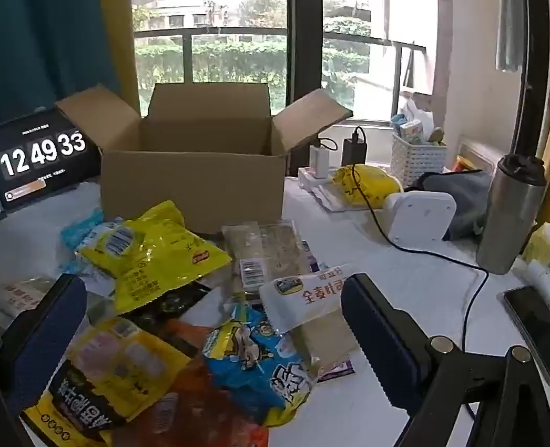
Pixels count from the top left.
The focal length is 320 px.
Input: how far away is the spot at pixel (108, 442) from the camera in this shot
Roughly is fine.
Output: 18cm
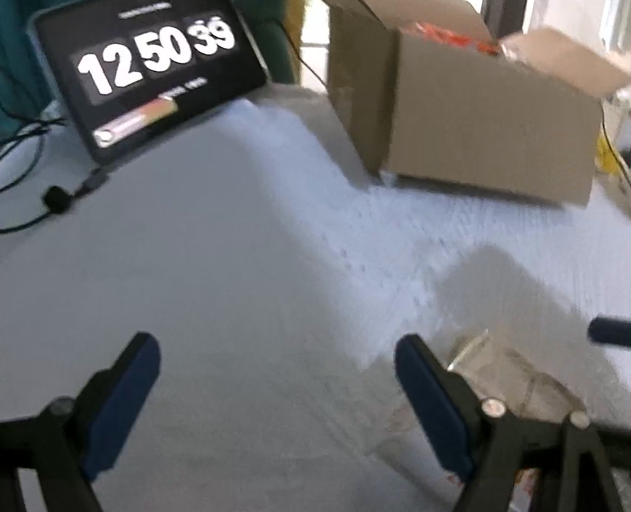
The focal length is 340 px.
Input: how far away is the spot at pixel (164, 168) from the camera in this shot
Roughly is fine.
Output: 26cm
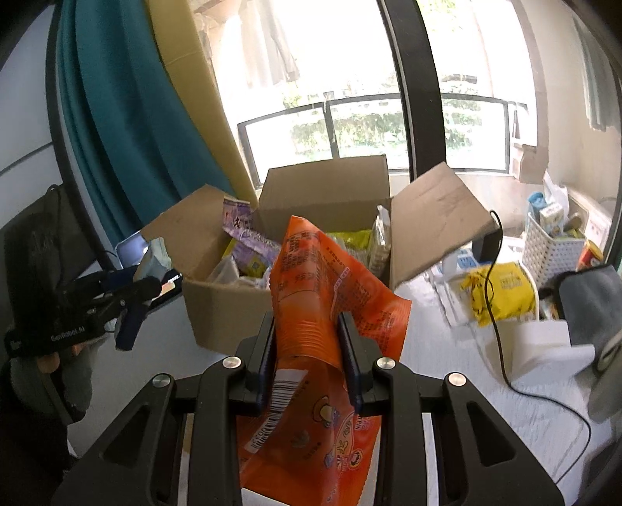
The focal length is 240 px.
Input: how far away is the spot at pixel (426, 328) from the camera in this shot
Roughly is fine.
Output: 30cm
